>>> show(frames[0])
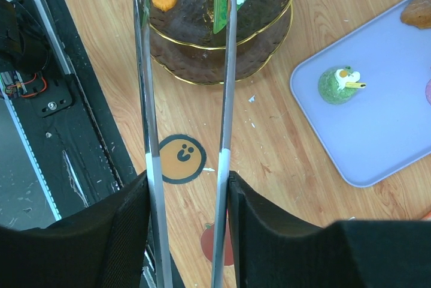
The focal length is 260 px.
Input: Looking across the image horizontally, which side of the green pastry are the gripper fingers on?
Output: left
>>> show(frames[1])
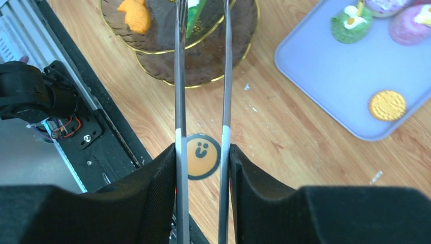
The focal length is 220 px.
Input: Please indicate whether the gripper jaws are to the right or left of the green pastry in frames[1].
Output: left
